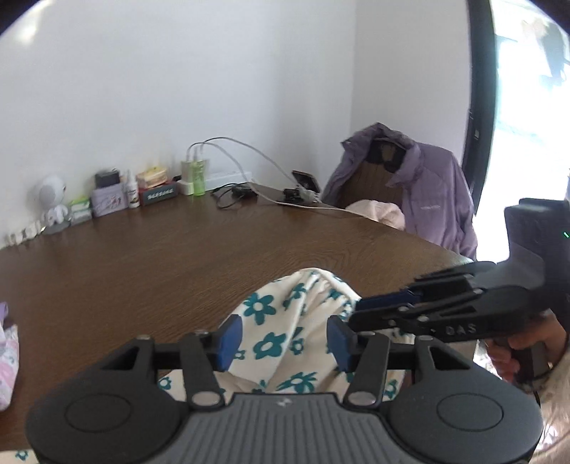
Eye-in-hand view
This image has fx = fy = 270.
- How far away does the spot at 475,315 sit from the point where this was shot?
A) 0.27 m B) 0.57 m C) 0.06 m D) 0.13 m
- D
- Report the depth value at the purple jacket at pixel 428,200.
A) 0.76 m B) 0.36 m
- A
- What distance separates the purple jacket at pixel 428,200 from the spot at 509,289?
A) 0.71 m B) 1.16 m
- A
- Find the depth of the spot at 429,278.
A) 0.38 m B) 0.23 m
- B
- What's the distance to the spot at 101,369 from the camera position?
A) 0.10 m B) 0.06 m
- B
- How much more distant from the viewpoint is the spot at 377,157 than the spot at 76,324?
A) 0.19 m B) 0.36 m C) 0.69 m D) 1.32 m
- C
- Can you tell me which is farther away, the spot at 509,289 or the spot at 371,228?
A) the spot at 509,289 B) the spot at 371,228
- B
